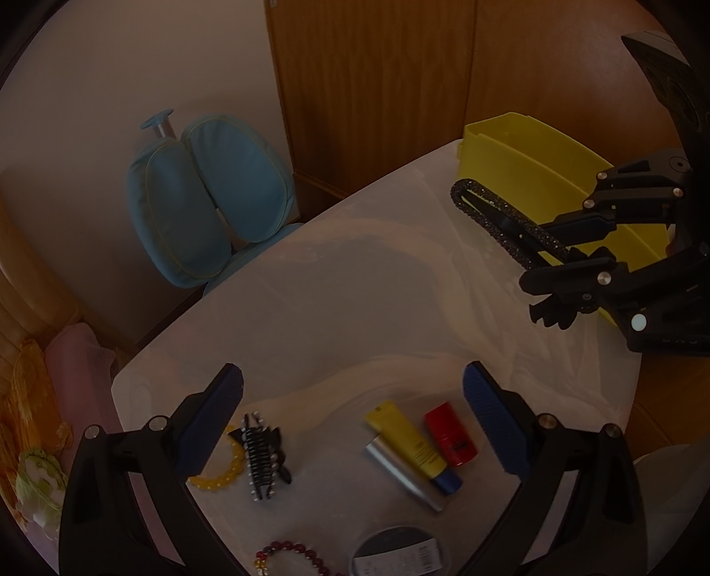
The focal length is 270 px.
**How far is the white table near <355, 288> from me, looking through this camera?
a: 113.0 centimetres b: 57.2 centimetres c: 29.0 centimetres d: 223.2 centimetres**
c: 29.0 centimetres

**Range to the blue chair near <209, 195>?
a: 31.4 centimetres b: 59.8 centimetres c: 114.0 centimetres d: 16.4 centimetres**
b: 59.8 centimetres

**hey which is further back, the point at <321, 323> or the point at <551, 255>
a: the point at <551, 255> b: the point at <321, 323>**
b: the point at <321, 323>

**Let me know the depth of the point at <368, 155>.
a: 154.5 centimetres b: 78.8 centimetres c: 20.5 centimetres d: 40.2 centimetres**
b: 78.8 centimetres

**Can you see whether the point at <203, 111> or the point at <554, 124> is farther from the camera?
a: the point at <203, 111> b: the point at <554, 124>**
a: the point at <203, 111>

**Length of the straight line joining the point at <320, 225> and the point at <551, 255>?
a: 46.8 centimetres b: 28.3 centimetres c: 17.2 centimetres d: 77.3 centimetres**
b: 28.3 centimetres

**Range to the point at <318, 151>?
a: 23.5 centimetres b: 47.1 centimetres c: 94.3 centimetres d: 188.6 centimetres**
c: 94.3 centimetres

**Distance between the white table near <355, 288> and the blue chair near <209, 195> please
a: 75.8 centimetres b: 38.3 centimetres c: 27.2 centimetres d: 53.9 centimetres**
d: 53.9 centimetres

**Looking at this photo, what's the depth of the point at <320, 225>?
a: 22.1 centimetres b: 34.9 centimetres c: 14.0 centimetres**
b: 34.9 centimetres

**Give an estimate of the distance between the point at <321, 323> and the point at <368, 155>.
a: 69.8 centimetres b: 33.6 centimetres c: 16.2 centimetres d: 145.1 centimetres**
a: 69.8 centimetres

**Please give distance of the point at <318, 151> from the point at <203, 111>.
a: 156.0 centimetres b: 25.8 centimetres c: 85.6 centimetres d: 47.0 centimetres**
d: 47.0 centimetres

